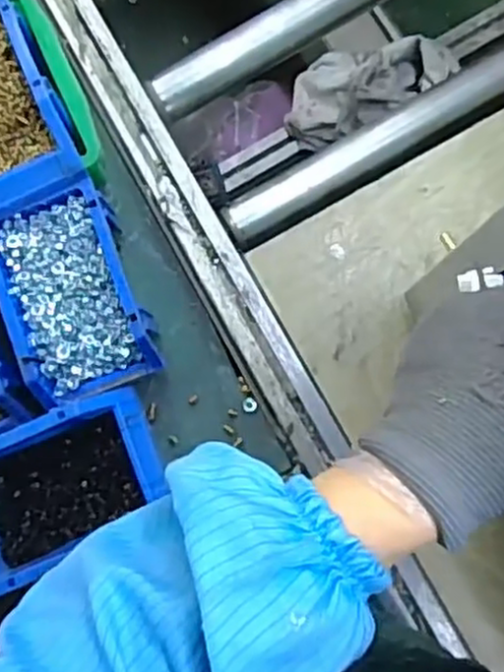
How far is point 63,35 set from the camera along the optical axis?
632mm

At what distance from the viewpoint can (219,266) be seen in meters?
0.624

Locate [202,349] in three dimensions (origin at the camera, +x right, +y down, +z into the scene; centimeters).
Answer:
(-4.1, 1.1, 59.7)

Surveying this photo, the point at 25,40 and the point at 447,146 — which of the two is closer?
the point at 25,40

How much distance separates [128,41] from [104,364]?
987mm

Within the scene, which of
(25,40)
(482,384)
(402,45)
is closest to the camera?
(482,384)

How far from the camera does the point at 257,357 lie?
0.615m

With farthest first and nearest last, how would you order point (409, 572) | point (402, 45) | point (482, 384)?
1. point (402, 45)
2. point (409, 572)
3. point (482, 384)

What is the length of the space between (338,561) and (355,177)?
420mm

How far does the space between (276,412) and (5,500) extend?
22.8 cm

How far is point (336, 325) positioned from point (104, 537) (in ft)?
1.087

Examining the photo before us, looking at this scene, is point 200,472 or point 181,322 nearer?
point 200,472

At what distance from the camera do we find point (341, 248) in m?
0.617

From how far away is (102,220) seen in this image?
539 millimetres

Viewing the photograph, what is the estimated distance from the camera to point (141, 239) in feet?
1.993

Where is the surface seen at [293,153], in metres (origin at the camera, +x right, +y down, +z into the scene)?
(0.053, -0.230, 0.896)

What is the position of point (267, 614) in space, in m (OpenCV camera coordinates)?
(0.005, 0.093, 0.255)

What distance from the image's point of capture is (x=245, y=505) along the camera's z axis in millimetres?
267

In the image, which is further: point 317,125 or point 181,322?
point 317,125

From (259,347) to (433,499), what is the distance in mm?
347

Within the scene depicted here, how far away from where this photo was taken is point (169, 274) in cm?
60.5

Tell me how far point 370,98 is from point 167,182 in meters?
0.274

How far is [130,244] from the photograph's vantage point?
608 millimetres
